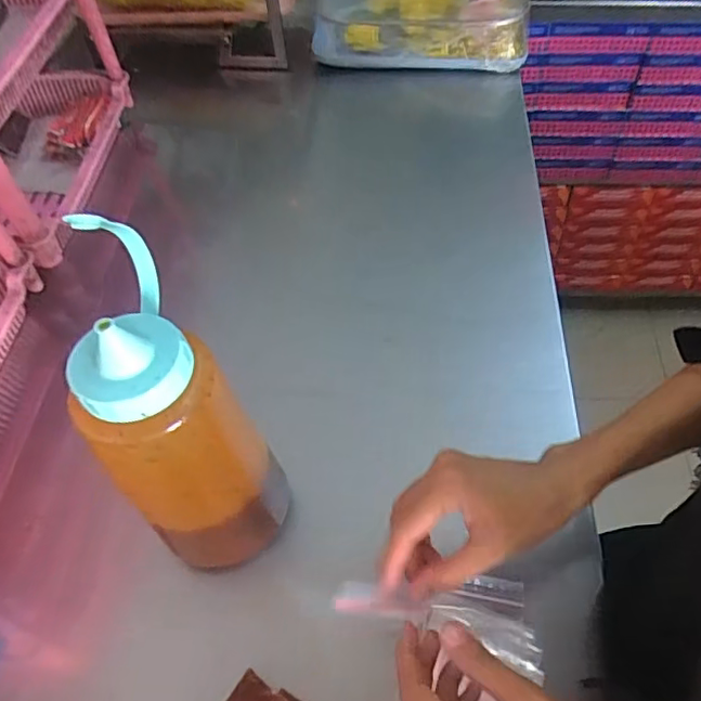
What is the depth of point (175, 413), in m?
0.344
